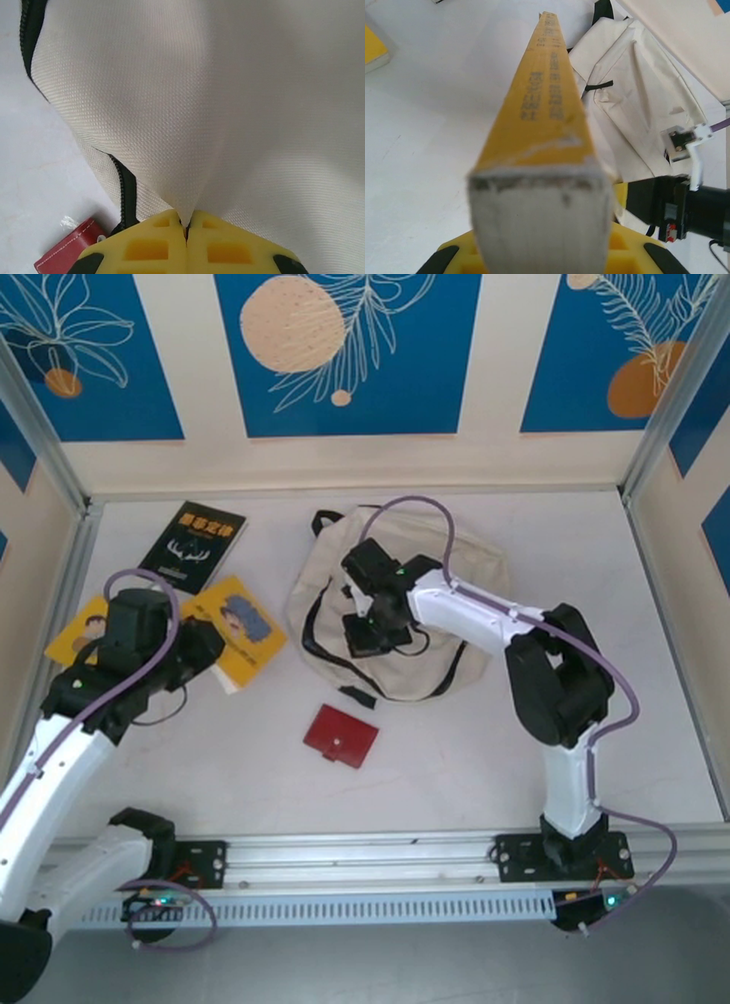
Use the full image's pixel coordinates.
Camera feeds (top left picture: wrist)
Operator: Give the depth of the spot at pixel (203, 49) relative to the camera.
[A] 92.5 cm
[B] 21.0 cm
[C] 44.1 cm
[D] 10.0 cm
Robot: [D]
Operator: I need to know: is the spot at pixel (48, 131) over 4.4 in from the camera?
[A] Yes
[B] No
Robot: [A]
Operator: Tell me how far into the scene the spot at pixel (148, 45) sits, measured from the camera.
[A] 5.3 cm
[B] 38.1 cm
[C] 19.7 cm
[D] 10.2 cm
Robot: [D]
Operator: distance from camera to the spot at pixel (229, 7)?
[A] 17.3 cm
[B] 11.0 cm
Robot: [B]
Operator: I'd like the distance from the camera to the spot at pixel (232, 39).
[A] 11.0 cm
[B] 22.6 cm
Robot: [A]
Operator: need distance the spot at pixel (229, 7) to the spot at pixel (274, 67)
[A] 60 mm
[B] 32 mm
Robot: [B]
